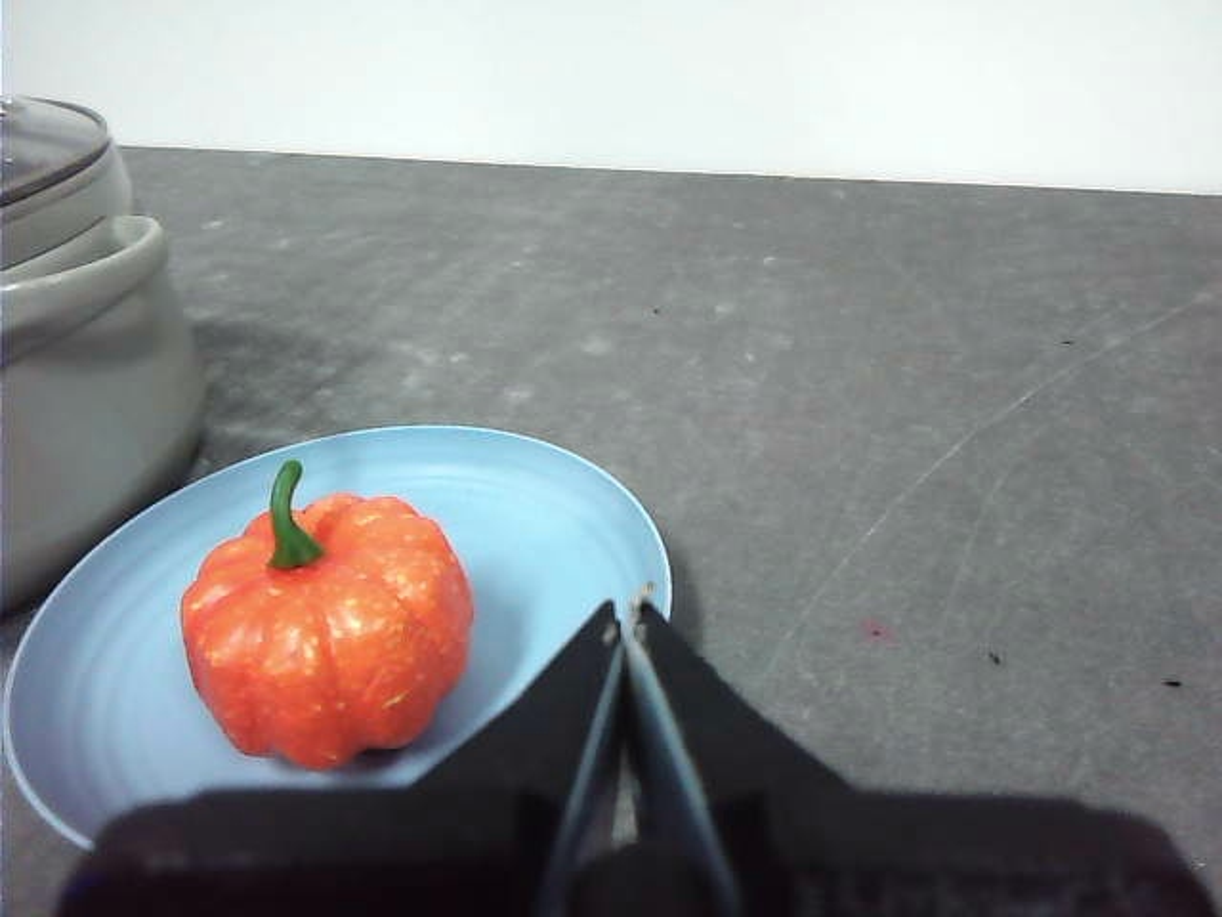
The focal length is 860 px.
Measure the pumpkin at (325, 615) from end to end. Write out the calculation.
Real size ≈ 7.2 cm
Opposite edges: (299, 511), (361, 751)
Size in pixels = √((361 − 299)² + (751 − 511)²) = 248 px
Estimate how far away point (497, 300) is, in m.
0.528
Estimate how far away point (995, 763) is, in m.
0.250
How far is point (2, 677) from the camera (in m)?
0.285
